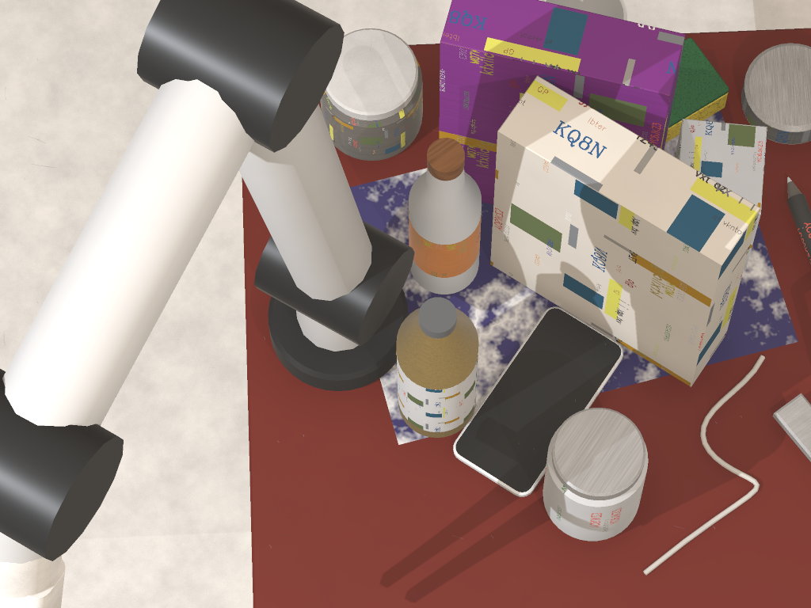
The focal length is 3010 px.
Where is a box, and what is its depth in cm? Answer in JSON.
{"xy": [618, 230], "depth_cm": 235.6}
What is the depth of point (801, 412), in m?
2.534
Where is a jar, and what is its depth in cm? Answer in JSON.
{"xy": [374, 96], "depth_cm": 254.7}
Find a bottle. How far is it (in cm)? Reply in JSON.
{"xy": [437, 369], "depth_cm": 239.6}
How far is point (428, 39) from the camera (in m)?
3.502
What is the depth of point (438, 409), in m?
2.471
